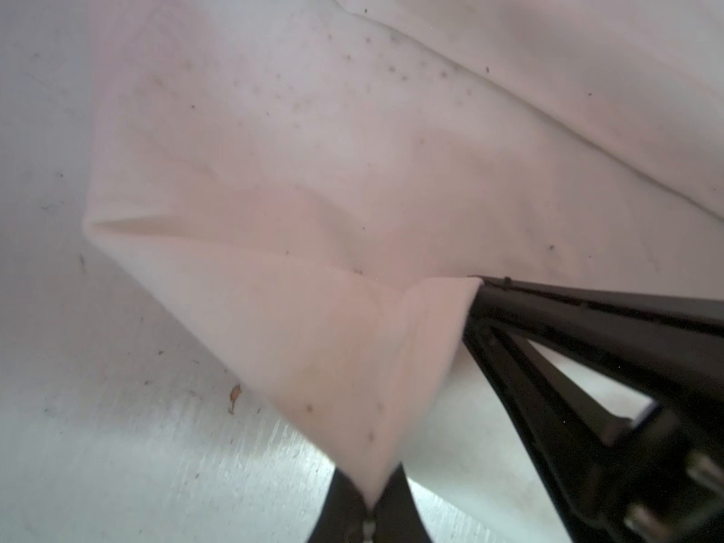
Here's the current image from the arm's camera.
Operator: Is the point at (477, 210) more remote from the camera than the point at (569, 435)? True or false?
Robot: true
Operator: What's the depth of the point at (194, 202) in this frame, in cm?
Robot: 11.6
Operator: How far back from the lens is the point at (5, 121), in cm?
Robot: 10.6
Operator: Give me the depth of the point at (302, 497). (in cm)
Robot: 12.6
Operator: Along the viewing direction, how far away is the point at (632, 37), in cm?
Robot: 15.3
Operator: Tell me how far into the scene the point at (668, 58) sits, measured from the camera. (in cm)
Robot: 15.8
Operator: Distance between the point at (194, 202) and the point at (477, 210) please
(in cm)
Robot: 11.9
